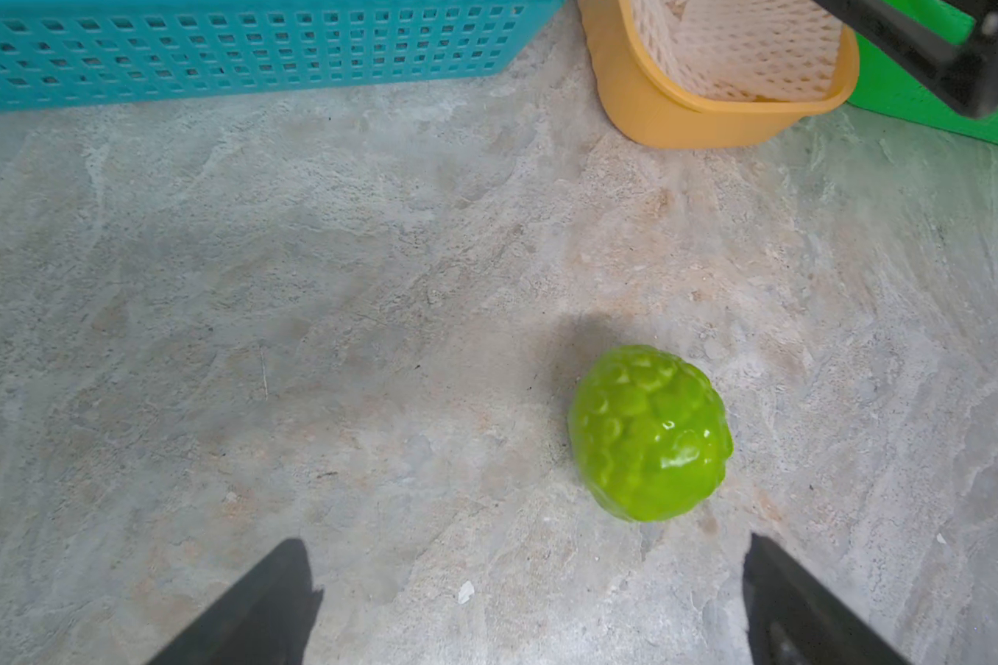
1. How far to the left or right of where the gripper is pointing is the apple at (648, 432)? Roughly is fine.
0.05 metres right
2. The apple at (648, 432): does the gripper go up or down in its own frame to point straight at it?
down
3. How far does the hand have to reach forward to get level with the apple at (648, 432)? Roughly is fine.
0.09 metres
